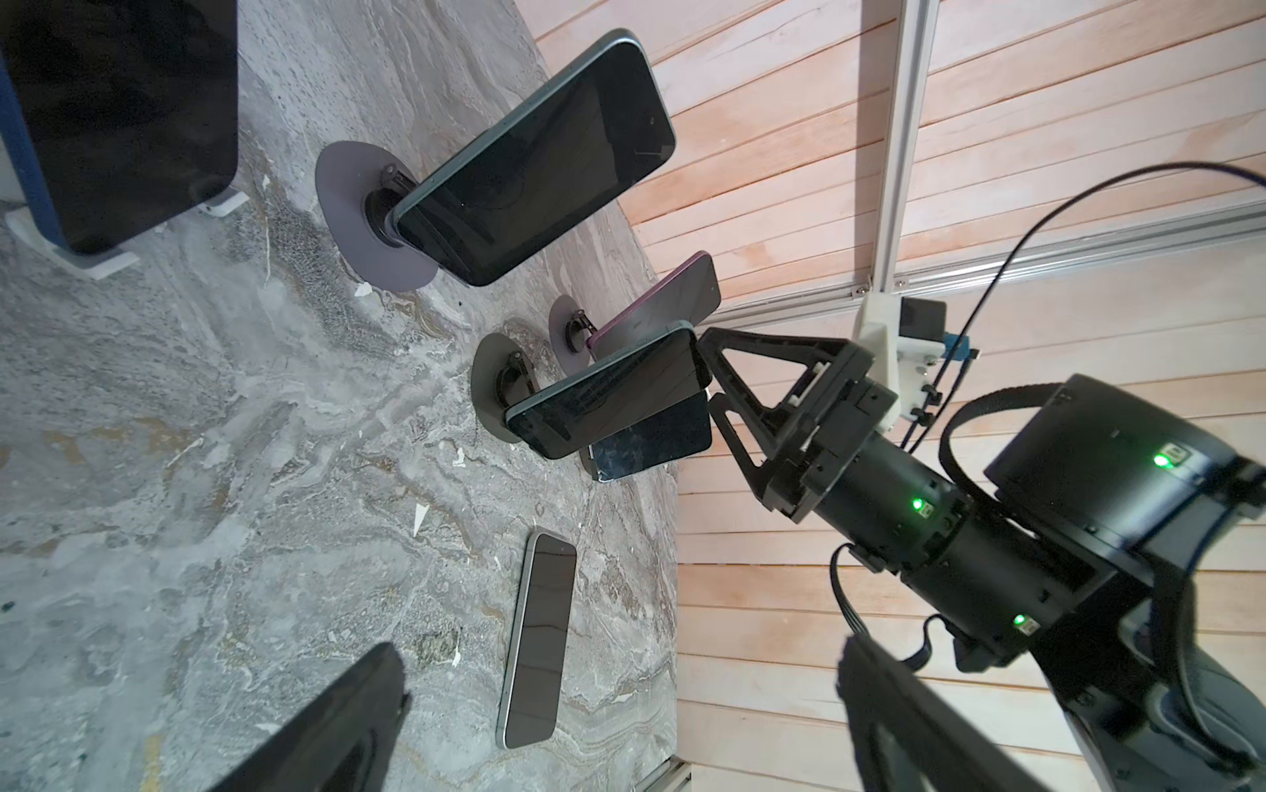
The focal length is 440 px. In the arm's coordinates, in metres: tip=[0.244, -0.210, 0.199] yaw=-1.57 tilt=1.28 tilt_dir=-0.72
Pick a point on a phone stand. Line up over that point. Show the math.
Phone stand: pixel (362, 177)
Going straight down, the gripper lands at: (157, 632)
Error right in the image ≈ 0.032 m
Error up in the image ≈ 0.230 m
Image right, in the arm's axes = (cos(yaw), sin(yaw)) = (cos(-1.57), sin(-1.57)) = (0.001, -1.000)
Image up, in the arm's axes = (-sin(yaw), cos(yaw)) = (1.000, 0.001)
Move = error right × image right + error up × image up = 0.032 × (0.001, -1.000) + 0.230 × (1.000, 0.001) = (0.230, -0.032) m
Target = tip + move = (0.244, -0.210) + (0.230, -0.032) = (0.474, -0.242) m
Distance to move = √(0.230² + (-0.032)²) = 0.232 m
Lined up before moving (within 0.02 m)? 0.232 ≥ 0.02, so no
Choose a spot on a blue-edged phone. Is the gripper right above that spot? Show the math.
Blue-edged phone: pixel (591, 405)
Going straight down, the gripper lands at: (157, 632)
Error right in the image ≈ 0.173 m
Error up in the image ≈ 0.127 m
Image right, in the arm's axes = (cos(yaw), sin(yaw)) = (cos(-1.57), sin(-1.57)) = (0.001, -1.000)
Image up, in the arm's axes = (-sin(yaw), cos(yaw)) = (1.000, 0.001)
Move = error right × image right + error up × image up = 0.173 × (0.001, -1.000) + 0.127 × (1.000, 0.001) = (0.127, -0.173) m
Target = tip + move = (0.244, -0.210) + (0.127, -0.173) = (0.371, -0.383) m
Distance to move = √(0.127² + (-0.173)²) = 0.215 m
Lined up (within 0.02 m)? 0.215 ≥ 0.02, so no
